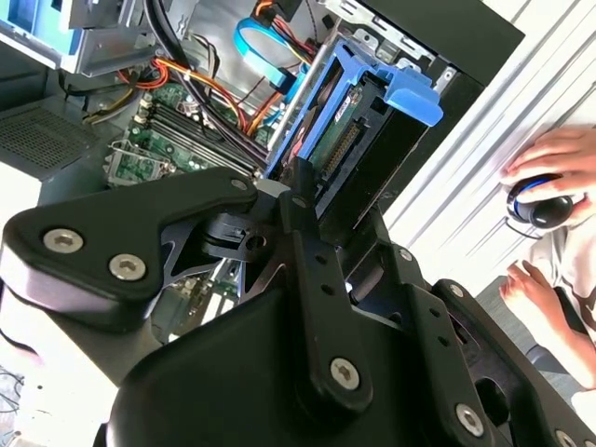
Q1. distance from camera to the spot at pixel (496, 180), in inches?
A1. 18 in

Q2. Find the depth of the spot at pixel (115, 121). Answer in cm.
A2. 44 cm

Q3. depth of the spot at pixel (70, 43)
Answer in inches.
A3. 10 in

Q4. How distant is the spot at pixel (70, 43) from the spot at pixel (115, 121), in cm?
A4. 21 cm

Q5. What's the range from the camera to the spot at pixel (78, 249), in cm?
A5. 7 cm

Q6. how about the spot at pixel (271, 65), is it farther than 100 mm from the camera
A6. yes

